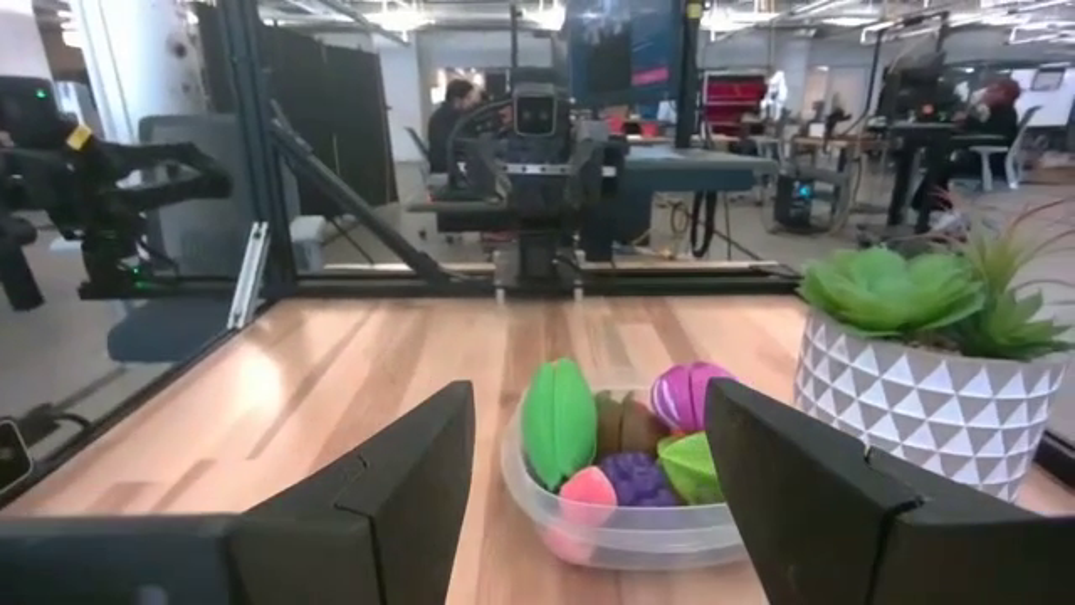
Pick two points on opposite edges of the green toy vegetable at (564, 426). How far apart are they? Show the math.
Physical size ~ 4.8 cm
Edges: (521, 426), (597, 426)
Size in pixels = 597 - 521 = 76 px
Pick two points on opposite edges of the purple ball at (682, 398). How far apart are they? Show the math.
Physical size ~ 4.7 cm
Edges: (668, 423), (705, 361)
Size in pixels = sqrt((705 - 668)**2 + (423 - 361)**2) = 72 px
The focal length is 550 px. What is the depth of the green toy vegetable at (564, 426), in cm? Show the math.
Distance = focal length * physical size / size in pixels = 550 * 4.8 / 76 = 34.7 cm
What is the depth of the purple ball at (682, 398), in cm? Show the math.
Distance = focal length * physical size / size in pixels = 550 * 4.7 / 72 = 35.9 cm
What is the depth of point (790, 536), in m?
0.076
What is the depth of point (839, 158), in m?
5.086
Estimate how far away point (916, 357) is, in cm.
28.8
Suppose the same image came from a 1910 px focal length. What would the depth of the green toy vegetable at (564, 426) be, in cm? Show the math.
Distance = focal length * physical size / size in pixels = 1910 * 4.8 / 76 = 120.6 cm
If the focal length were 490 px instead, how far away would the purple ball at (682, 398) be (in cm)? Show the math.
Distance = focal length * physical size / size in pixels = 490 * 4.7 / 72 = 32.0 cm
